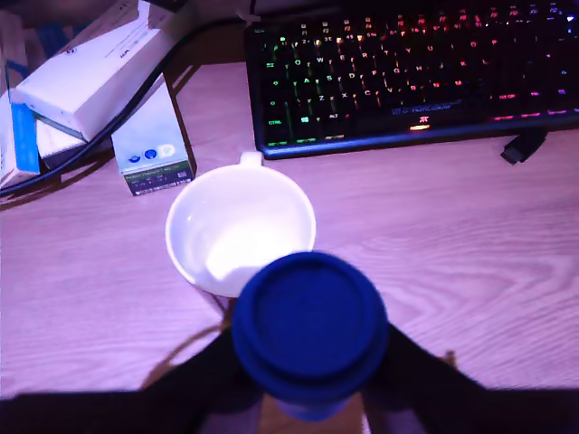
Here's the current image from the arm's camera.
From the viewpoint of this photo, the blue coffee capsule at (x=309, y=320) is 3.0 in away.
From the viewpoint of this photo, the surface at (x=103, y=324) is 10.7 in away.
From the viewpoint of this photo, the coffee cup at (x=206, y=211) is 9.9 in away.
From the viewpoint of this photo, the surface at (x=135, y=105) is 12.4 in away.
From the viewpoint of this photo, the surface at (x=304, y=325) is 3.0 in away.
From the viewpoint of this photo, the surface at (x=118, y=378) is 10.1 in away.
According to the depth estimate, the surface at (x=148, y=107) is 12.8 in from the camera.
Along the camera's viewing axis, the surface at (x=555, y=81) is 13.6 in out.
